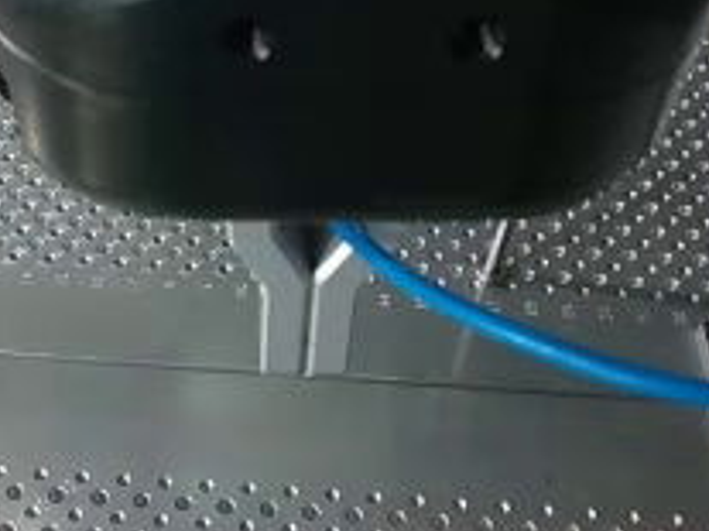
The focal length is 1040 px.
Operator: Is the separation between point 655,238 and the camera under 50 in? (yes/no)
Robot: yes
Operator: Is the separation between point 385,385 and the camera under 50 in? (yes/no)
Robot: yes
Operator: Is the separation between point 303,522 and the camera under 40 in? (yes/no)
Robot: yes
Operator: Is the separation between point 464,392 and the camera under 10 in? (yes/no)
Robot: no
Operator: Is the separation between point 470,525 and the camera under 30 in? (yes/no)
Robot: yes
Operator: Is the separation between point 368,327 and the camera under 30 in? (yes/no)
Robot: yes
